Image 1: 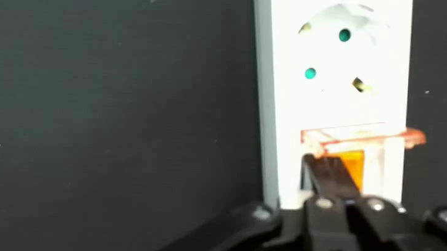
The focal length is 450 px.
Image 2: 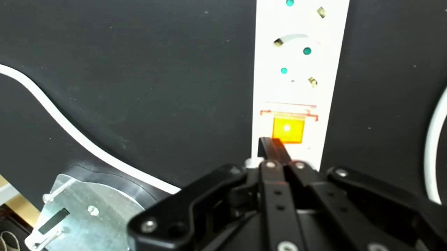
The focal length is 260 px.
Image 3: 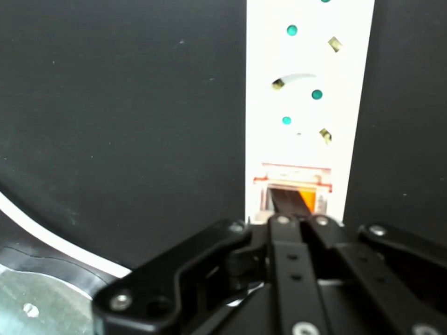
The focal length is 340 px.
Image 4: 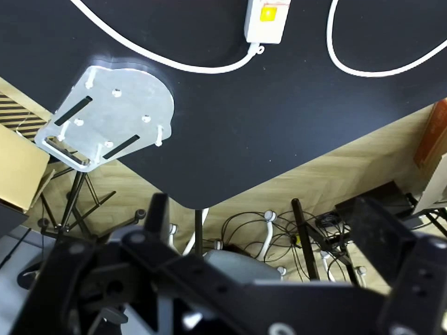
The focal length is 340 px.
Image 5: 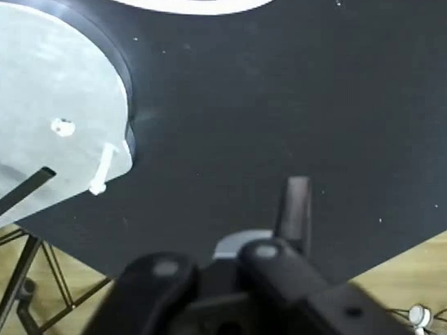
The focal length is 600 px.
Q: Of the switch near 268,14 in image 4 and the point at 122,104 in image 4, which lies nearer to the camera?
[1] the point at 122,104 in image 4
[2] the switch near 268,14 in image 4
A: 2
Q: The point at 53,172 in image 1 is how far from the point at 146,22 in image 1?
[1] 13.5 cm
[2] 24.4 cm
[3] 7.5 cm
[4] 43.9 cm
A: 3
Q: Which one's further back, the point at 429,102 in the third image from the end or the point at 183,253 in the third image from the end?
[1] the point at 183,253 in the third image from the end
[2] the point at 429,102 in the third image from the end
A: 2
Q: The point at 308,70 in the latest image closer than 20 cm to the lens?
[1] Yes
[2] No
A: 2
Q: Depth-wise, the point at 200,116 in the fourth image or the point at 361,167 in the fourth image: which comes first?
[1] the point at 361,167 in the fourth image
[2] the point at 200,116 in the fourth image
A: 2
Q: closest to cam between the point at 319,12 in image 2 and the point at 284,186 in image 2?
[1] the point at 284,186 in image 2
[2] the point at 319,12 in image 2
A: 1
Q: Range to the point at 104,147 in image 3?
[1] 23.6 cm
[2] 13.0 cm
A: 1
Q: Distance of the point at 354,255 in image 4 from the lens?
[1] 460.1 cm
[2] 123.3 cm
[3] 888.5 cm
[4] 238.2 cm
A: 4
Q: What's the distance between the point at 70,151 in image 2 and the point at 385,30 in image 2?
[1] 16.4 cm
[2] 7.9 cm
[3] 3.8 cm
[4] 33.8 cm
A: 4
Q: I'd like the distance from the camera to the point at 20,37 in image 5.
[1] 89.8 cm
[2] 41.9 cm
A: 2
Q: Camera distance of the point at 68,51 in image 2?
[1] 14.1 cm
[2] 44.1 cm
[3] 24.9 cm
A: 3
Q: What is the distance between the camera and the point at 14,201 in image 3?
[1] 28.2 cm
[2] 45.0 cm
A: 1
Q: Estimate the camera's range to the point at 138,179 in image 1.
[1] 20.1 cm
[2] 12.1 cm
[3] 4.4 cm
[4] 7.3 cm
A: 1
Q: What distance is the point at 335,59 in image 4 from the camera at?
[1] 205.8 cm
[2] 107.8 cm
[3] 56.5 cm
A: 3
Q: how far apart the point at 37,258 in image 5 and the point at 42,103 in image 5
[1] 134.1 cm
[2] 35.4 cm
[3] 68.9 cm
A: 1
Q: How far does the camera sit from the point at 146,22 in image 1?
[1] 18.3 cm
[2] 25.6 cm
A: 1
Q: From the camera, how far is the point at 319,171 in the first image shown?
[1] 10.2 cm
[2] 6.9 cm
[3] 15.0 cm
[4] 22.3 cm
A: 3
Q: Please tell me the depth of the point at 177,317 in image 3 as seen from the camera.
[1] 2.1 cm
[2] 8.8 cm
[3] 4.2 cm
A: 2
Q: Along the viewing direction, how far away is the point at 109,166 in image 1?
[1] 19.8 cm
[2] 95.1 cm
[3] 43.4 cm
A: 1
